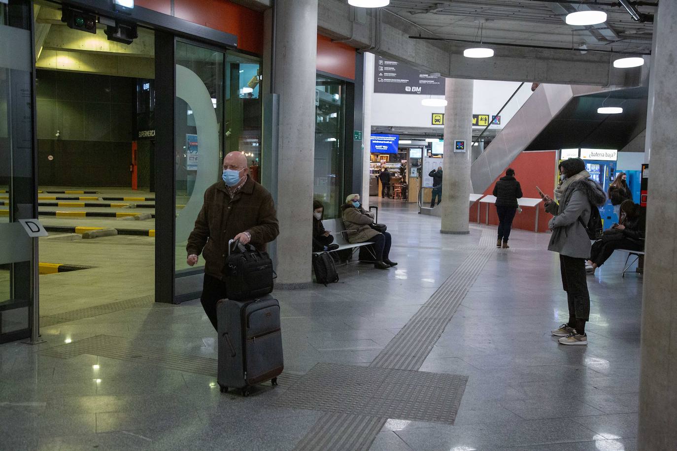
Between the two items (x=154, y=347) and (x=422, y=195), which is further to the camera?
(x=422, y=195)

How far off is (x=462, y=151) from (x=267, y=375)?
497 inches

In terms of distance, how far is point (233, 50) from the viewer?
26.3 feet

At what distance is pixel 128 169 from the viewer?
95.1 ft

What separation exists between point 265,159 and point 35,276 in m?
3.41

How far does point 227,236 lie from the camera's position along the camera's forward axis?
14.6 feet

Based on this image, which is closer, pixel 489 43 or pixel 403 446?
pixel 403 446

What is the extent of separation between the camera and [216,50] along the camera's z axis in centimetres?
754

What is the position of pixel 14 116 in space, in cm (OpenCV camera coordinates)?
(-273, -92, 536)

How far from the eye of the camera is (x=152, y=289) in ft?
26.3

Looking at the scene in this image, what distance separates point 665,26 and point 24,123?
4896 mm

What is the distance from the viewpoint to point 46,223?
1510 cm

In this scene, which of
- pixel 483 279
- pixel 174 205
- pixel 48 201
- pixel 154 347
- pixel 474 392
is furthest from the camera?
pixel 48 201

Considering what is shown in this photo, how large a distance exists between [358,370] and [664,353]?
246 cm

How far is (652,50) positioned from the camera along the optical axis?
1198 centimetres

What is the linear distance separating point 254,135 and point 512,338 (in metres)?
5.20

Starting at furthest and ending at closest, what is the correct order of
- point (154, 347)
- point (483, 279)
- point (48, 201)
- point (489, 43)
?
point (48, 201) > point (489, 43) > point (483, 279) > point (154, 347)

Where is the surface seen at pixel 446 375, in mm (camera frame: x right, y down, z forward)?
(800, 1114, 4711)

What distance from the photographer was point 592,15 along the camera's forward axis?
9094 mm

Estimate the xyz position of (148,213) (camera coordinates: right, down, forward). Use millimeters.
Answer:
(-5217, -317, 17438)

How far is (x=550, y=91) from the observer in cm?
1903

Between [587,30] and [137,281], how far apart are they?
10181 millimetres

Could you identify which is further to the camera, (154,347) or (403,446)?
(154,347)
